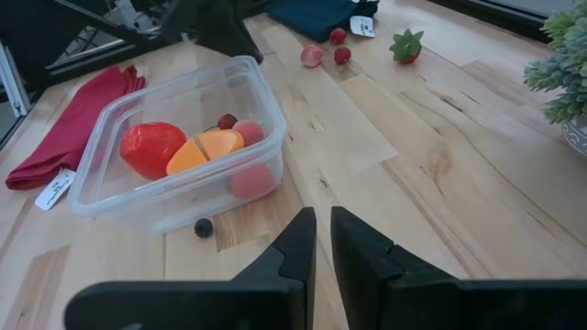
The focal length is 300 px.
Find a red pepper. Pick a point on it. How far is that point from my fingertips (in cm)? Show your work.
Where the fingertips would meet: at (323, 217), depth ≈ 10.9 cm
Red pepper: at (151, 141), depth ≈ 27.9 cm
Ahead = object depth − fingertip depth = 27.9 − 10.9 = 17.0 cm
Right of the fingertips ≈ -14.5 cm
Down from the fingertips ≈ -4.2 cm
Distance = √(ahead² + right² + down²) = √(17.0² + (-14.5)² + (-4.2)²) = 22.7 cm
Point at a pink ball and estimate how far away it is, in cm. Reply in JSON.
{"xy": [248, 126], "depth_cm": 30.4}
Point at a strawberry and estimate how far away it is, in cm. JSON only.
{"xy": [339, 33], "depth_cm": 44.2}
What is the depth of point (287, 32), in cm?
53.3
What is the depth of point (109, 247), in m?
0.268
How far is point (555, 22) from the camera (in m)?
0.188
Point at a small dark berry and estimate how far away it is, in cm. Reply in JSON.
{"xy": [203, 228], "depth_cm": 24.8}
